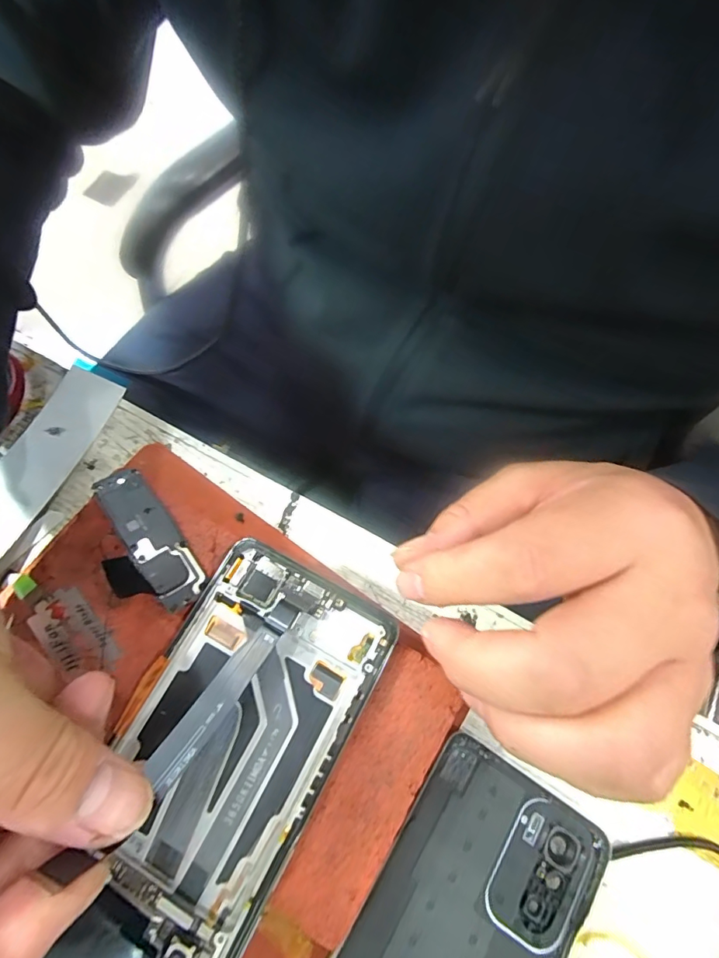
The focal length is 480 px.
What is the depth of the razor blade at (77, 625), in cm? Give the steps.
Edges: (37, 586), (103, 670)
Physical size ≈ 4.3 cm
Size in pixels = √((103 − 37)² + (670 − 586)²) = 107 px
Depth = focal length × physical size / size in pixels = 480 × 4.3 / 107 = 19.3 cm
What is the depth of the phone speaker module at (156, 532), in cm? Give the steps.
Edges: (112, 473), (184, 607)
Physical size ≈ 6.3 cm
Size in pixels = √((184 − 112)² + (607 − 473)²) = 152 px
Depth = focal length × physical size / size in pixels = 480 × 6.3 / 152 = 19.9 cm
